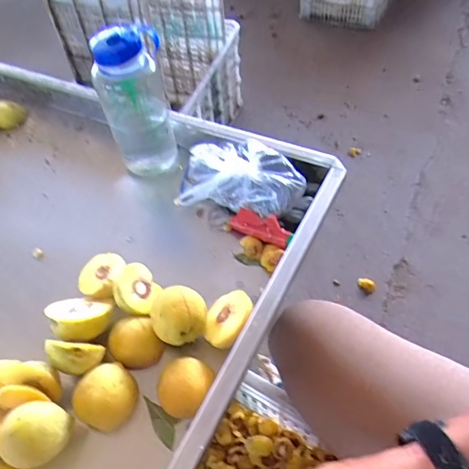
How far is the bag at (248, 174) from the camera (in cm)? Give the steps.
Opposite edges: (186, 168), (306, 185)
True size ≈ 17.8 cm
Size in pixels = √((306 - 186)² + (185 - 168)²) = 121 px
Focal length ≈ 420 px
Distance from the camera = focal length · true size / size in pixels = 420 · 17.8 / 121 = 61.8 cm
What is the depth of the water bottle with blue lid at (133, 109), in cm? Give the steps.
Opposite edges: (121, 23), (146, 176)
True size ≈ 22.9 cm
Size in pixels = √((146 - 121)² + (176 - 23)²) = 155 px
Distance from the camera = focal length · true size / size in pixels = 420 · 22.9 / 155 = 62.1 cm
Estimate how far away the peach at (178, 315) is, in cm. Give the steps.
Opposite edges: (178, 285), (178, 346)
True size ≈ 6.9 cm
Size in pixels = 346 - 285 = 61 px
Distance from the camera = focal length · true size / size in pixels = 420 · 6.9 / 61 = 47.5 cm
